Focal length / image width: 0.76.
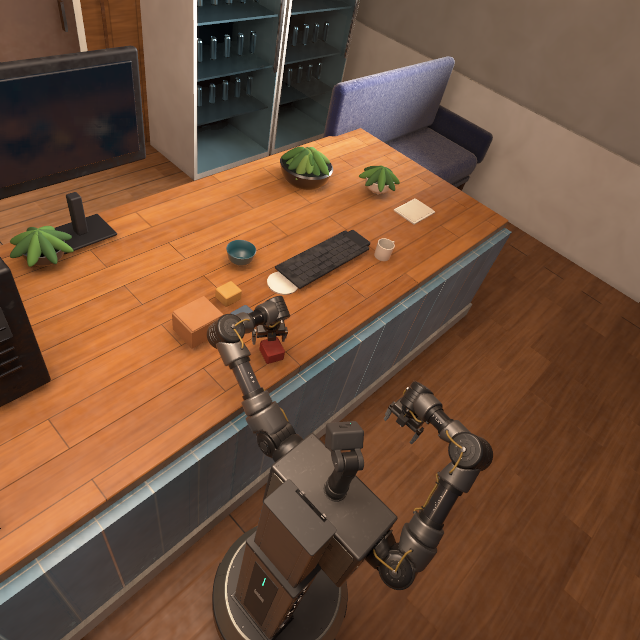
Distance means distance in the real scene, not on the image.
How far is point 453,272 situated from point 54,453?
2.083 meters

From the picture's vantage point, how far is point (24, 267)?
2.107 metres

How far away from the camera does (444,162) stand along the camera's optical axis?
13.009ft

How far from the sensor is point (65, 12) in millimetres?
3327

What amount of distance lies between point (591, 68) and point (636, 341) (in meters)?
2.112

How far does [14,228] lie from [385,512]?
3.296m

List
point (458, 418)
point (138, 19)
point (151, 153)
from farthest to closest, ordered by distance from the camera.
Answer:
point (151, 153) → point (138, 19) → point (458, 418)

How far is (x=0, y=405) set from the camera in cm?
165.1

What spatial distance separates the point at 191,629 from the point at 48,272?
162.6 cm

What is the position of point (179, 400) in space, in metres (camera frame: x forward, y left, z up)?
(1.817, 0.519, -0.297)

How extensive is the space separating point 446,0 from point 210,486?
434.5cm

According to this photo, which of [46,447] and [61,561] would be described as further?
[46,447]

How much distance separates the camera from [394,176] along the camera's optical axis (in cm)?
293.8

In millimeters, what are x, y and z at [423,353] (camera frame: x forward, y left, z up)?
(3346, -704, -228)

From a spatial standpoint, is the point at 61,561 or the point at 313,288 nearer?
the point at 61,561

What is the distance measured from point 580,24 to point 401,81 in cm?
140.7

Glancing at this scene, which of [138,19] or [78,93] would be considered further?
[138,19]

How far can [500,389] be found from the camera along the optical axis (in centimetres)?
325.7

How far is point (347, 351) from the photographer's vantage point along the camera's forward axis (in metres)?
2.204

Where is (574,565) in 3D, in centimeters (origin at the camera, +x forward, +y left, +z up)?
(254.6, -131.7, -127.1)

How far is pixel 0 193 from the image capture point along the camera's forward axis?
6.362ft

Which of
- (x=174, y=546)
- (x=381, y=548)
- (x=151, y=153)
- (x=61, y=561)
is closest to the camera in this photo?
(x=381, y=548)

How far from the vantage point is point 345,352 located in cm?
219.8
